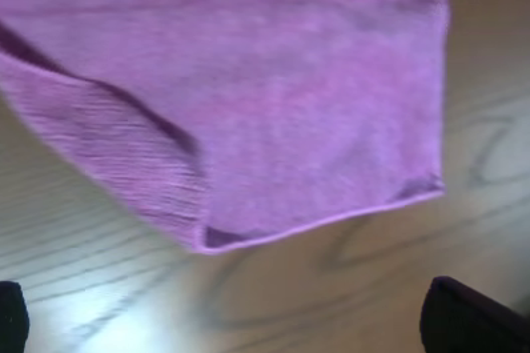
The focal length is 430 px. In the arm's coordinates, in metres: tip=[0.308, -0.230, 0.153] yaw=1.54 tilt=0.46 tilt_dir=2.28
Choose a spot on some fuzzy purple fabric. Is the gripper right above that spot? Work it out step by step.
Fuzzy purple fabric: pixel (208, 39)
Where the gripper would land: (115, 165)
Offset right in the image ≈ 0.054 m
Offset up in the image ≈ 0.072 m
Image right, in the arm's axes = (cos(yaw), sin(yaw)) = (cos(1.54), sin(1.54)) = (0.031, 1.000)
Image up, in the arm's axes = (-sin(yaw), cos(yaw)) = (-1.000, 0.031)
Move = offset right × image right + offset up × image up = 0.054 × (0.031, 1.000) + 0.072 × (-1.000, 0.031) = (-0.070, 0.056) m
New position = tip + move = (0.308, -0.230) + (-0.070, 0.056) = (0.238, -0.174) m
Length of the move = √((-0.070)² + 0.056²) = 0.090 m
Lined up (within 0.02 m)? 0.090 ≥ 0.02, so no
